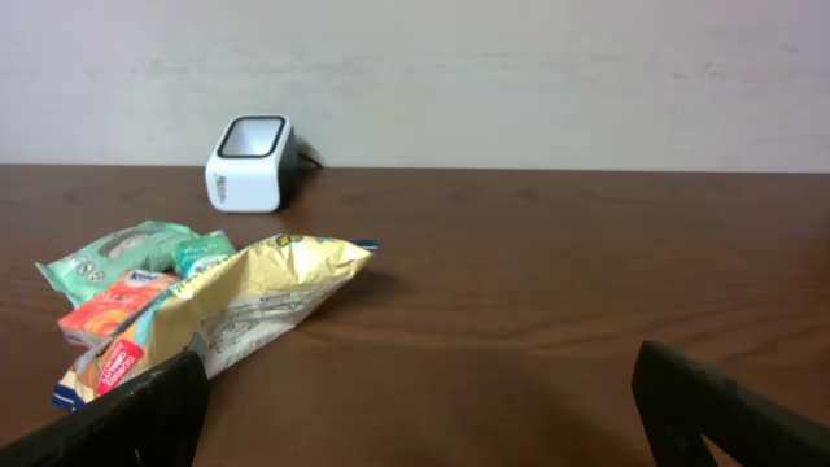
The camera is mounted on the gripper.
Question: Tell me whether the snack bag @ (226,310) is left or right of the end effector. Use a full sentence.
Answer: The snack bag @ (226,310) is positioned to the gripper's left.

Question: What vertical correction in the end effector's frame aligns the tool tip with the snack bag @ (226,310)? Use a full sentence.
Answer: The TCP, moving up or down in the end effector's frame to center on the snack bag @ (226,310), needs to go 9.4 cm down.

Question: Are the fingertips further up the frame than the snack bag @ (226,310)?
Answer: No.

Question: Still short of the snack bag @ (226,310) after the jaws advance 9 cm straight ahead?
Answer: yes

